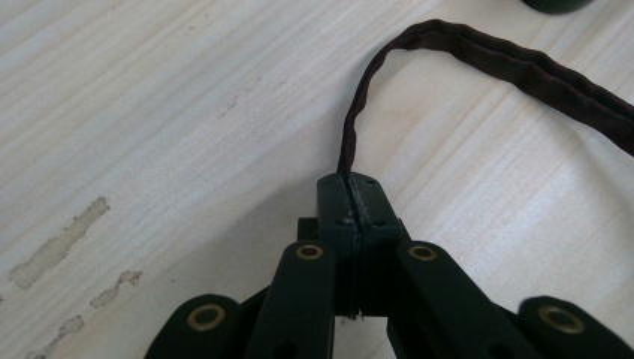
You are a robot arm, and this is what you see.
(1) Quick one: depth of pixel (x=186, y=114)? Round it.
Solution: ~11 cm
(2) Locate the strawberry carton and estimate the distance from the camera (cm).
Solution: I can't see the strawberry carton here.
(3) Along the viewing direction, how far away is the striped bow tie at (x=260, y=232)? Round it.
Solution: This image doesn't seem to have a striped bow tie in it.
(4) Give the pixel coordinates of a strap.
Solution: (x=480, y=51)
